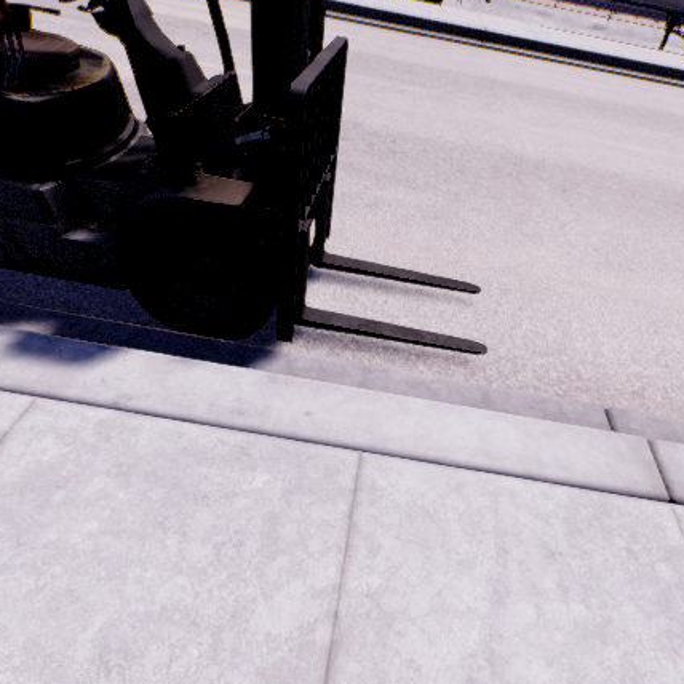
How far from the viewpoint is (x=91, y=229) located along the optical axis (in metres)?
2.63

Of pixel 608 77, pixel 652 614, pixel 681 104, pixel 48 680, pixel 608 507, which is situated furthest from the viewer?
pixel 608 77

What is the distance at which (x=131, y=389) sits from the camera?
210 centimetres

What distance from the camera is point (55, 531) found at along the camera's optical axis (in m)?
1.66

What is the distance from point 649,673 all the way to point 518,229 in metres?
3.47

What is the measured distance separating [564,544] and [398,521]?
1.98 ft

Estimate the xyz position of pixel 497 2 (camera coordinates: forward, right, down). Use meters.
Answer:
(17.72, 5.56, -11.97)

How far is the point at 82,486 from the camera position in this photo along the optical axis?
1.79 meters

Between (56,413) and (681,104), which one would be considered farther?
(681,104)

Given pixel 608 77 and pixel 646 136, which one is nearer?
pixel 646 136

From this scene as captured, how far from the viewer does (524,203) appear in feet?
15.4

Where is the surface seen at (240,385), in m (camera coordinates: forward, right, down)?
(2.17, -0.41, 0.18)

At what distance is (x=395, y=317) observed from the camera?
3128mm

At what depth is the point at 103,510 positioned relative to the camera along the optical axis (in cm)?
172

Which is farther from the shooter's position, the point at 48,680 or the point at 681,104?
the point at 681,104

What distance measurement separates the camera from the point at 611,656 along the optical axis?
4.86 feet

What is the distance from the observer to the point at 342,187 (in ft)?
14.7

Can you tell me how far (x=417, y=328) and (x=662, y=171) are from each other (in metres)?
4.92

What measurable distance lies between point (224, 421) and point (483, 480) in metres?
1.03

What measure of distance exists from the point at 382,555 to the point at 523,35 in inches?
489

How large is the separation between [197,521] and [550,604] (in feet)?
3.87

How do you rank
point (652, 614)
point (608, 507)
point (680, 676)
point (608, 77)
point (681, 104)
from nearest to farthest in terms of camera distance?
point (680, 676)
point (652, 614)
point (608, 507)
point (681, 104)
point (608, 77)

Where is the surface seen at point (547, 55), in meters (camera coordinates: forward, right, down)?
(10.77, 4.48, -6.20)
